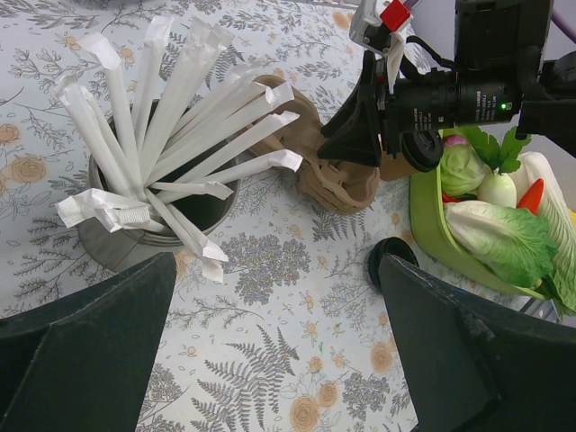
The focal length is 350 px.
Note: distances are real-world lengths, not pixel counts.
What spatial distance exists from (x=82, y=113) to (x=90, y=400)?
150 millimetres

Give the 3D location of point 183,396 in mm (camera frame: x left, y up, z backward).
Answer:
(98, -178, -351)

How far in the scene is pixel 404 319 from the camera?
123 mm

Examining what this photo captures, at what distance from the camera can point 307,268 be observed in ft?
1.56

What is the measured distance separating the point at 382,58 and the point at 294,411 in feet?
1.30

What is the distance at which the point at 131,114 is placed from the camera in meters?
0.25

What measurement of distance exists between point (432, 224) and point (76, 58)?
529 mm

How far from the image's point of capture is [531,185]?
60.2cm

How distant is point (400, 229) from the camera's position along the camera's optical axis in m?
0.60

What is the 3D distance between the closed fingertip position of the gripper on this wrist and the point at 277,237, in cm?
31.5

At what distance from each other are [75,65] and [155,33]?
23.0 centimetres

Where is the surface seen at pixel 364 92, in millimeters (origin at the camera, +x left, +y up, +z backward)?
(-81, 123, -340)

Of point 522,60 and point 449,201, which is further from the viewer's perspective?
point 449,201

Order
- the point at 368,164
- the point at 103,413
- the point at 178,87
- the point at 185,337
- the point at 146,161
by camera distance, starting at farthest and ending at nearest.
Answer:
the point at 368,164 → the point at 185,337 → the point at 146,161 → the point at 178,87 → the point at 103,413

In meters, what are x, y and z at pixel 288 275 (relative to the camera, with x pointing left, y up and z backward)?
(-0.010, -0.073, -0.457)

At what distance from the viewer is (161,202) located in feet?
0.97

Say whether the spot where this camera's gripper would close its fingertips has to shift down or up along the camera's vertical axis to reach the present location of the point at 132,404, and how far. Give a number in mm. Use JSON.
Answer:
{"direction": "down", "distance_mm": 40}

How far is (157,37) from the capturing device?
0.719 feet

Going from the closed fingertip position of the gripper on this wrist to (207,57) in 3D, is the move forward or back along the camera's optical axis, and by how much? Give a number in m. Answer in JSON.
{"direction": "forward", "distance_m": 0.085}

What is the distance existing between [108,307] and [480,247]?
1.796 ft

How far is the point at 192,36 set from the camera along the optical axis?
9.01 inches

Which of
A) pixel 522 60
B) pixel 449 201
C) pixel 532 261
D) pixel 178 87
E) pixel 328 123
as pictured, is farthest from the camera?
pixel 449 201

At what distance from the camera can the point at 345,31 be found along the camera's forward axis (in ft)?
2.22

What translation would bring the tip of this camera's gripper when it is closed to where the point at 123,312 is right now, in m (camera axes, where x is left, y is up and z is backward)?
(0.044, -0.009, 0.047)

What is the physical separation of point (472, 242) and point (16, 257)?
56.2 cm

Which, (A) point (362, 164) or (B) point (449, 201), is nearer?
(A) point (362, 164)

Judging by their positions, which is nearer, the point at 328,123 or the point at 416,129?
the point at 416,129
